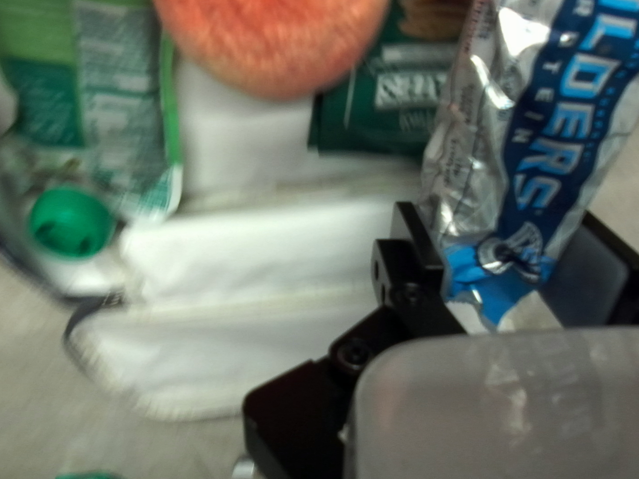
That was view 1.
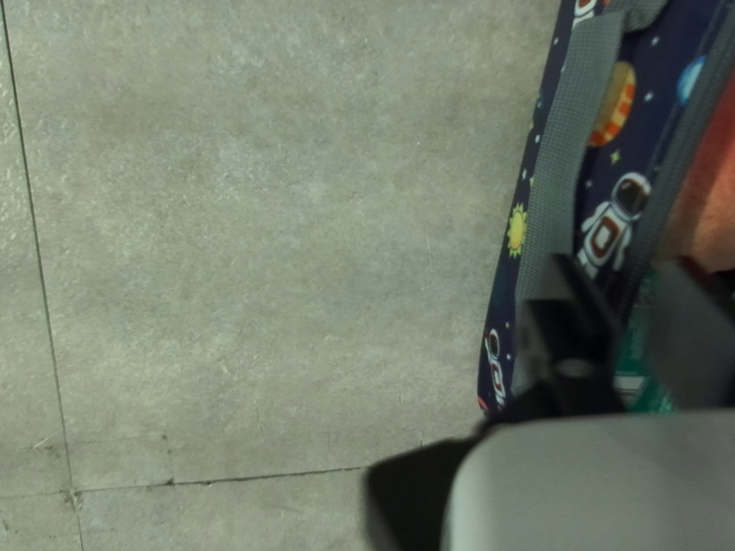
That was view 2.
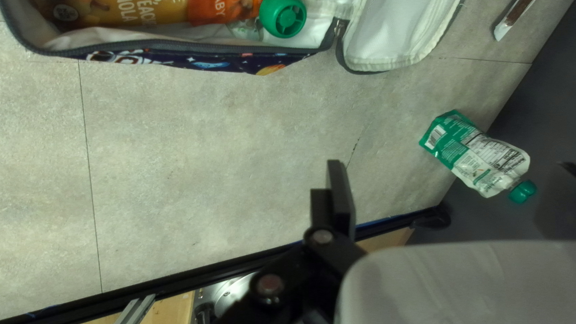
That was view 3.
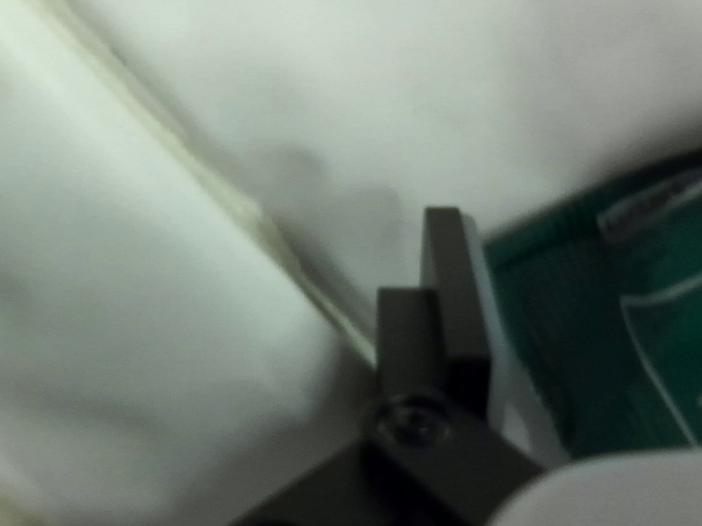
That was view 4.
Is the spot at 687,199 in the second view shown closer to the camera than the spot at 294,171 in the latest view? No.
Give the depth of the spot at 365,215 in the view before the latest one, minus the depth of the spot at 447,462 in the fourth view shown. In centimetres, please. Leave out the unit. 49.7
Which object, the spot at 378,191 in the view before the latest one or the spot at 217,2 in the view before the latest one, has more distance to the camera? spot at 378,191 in the view before the latest one
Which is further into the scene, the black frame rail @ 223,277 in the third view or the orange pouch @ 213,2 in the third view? black frame rail
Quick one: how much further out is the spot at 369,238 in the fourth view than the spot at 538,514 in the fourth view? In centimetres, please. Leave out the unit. 8.0
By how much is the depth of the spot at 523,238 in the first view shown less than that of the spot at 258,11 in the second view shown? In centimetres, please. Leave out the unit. 6.1
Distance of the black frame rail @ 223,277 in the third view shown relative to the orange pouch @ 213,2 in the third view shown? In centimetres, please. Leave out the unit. 36.7
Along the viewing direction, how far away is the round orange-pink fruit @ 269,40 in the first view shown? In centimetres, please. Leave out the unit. 12.7
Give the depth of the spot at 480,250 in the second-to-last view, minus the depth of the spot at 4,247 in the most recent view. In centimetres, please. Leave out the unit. -5.6
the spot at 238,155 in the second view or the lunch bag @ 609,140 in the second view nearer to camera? lunch bag @ 609,140 in the second view
